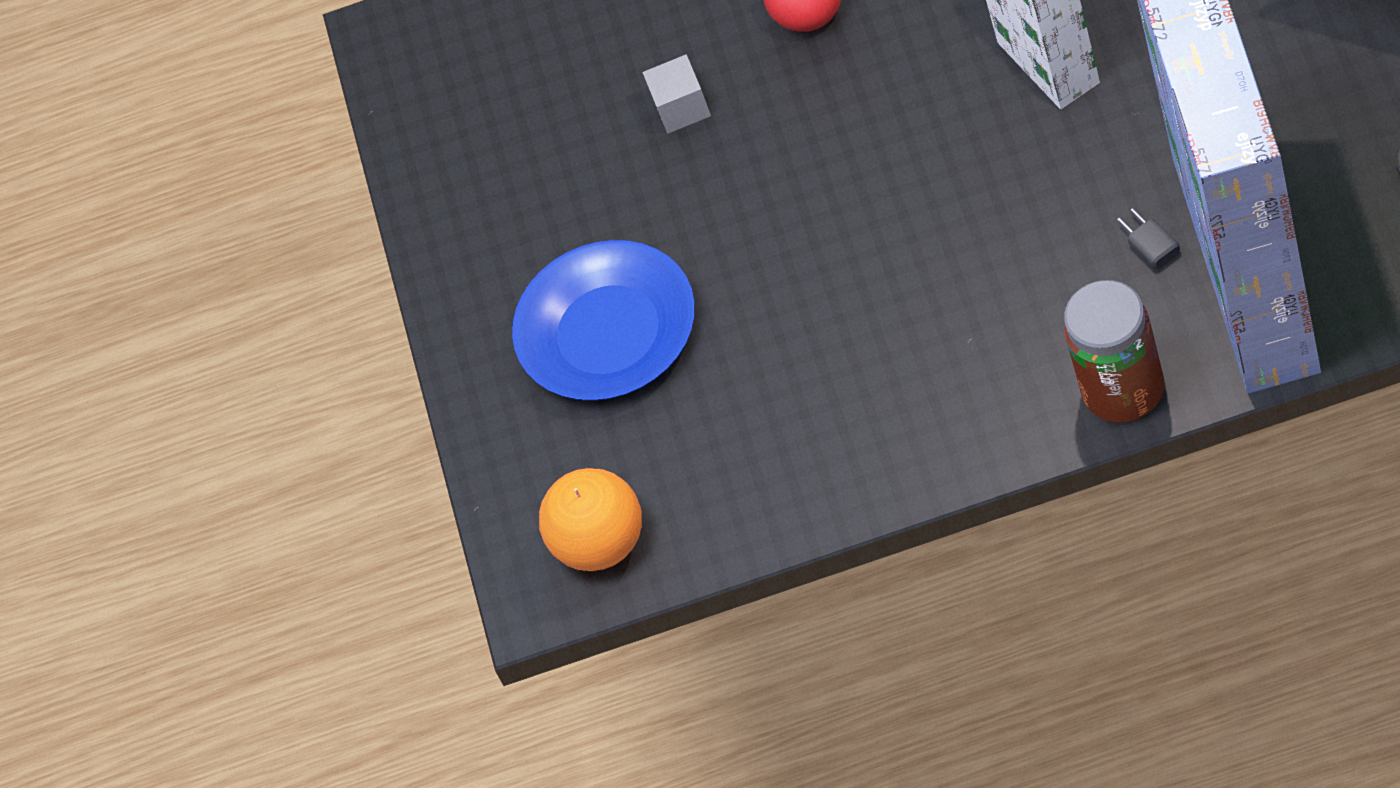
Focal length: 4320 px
<question>Please estimate how far the plate at (603, 319) lies from the spot at (1304, 477). Tell me briefly.</question>
<answer>1.01 m or so.</answer>
<question>In the actual world, the cube at (676, 94) is how far from the jar at (1113, 351)? Tell me briefly.</question>
<answer>About 0.47 m, straight-line.</answer>
<question>Straight-line distance, the box at (1232, 186) to the spot at (251, 39)? Tell me briefly.</question>
<answer>~1.92 m</answer>
<question>Camera-to-cube at (676, 94) range? Tell me briefly.</question>
<answer>3.42 m from the camera.</answer>
<question>Determine whether the spot at (1304, 477) is positioned at a distance of less than 2 m from the camera.</question>
<answer>No</answer>
<question>Looking at this photo, what's the depth of the box at (1232, 186)? Tell me briefly.</question>
<answer>The camera is 2.98 m from the box at (1232, 186).</answer>
<question>Need to know if the spot at (251, 39) is further from the camera than the jar at (1113, 351).</question>
<answer>Yes</answer>
<question>The plate at (603, 319) and the spot at (854, 615): which of them is farther from the lens? Tell me briefly.</question>
<answer>The spot at (854, 615) is the more distant one.</answer>
